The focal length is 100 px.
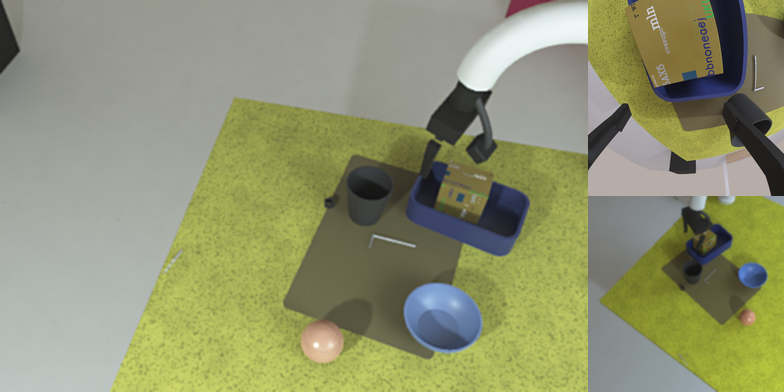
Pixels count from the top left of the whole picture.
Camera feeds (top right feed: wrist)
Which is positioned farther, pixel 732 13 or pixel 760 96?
pixel 760 96

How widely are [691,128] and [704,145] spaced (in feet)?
0.42

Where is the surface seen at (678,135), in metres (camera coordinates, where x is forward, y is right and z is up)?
(0.283, -0.022, -0.115)

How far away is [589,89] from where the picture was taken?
107.1cm

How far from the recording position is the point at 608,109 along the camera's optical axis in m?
1.33

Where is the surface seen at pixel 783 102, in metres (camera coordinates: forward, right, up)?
(0.203, 0.327, -0.015)

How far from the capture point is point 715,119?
0.773ft

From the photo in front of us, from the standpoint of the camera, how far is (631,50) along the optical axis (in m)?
0.14

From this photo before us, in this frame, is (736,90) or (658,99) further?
(658,99)

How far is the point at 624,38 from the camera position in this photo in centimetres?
12.3

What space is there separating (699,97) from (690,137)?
0.671 ft

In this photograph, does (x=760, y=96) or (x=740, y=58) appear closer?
(x=740, y=58)

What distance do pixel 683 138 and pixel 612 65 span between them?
288 mm

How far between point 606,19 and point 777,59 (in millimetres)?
365

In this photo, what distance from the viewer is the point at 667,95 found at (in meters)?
0.14

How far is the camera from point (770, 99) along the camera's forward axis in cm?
19.6

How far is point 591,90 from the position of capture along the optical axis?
3.584 ft
